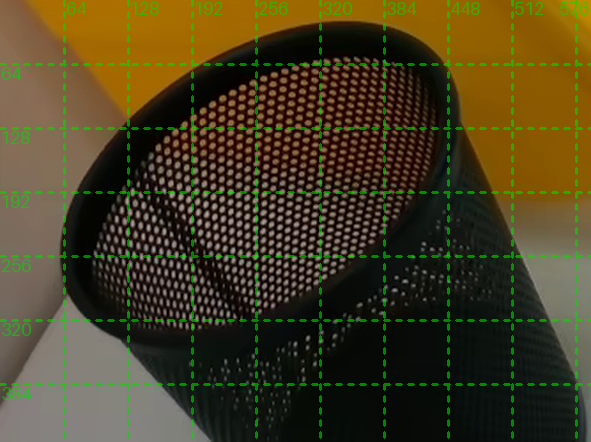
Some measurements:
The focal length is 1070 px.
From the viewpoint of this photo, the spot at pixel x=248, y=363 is 187 millimetres away.
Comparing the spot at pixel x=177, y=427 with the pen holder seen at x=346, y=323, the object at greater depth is the spot at pixel x=177, y=427.
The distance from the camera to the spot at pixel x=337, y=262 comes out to 269 millimetres.
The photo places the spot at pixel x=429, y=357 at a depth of 199 millimetres.
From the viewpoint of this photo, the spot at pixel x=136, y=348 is 194 millimetres away.
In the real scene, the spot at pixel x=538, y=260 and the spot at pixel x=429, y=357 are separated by 110 millimetres, point to point.
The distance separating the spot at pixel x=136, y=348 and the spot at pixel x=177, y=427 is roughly 128 millimetres.
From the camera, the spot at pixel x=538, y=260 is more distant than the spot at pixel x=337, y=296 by 123 millimetres.
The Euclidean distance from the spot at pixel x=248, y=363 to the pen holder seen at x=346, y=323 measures 19 millimetres.
